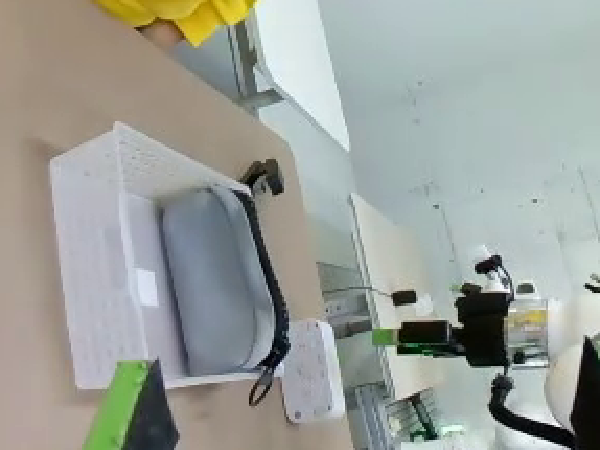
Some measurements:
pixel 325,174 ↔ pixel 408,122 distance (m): 2.03
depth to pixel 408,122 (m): 4.00
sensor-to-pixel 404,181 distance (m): 3.94
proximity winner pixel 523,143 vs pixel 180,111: pixel 180,111
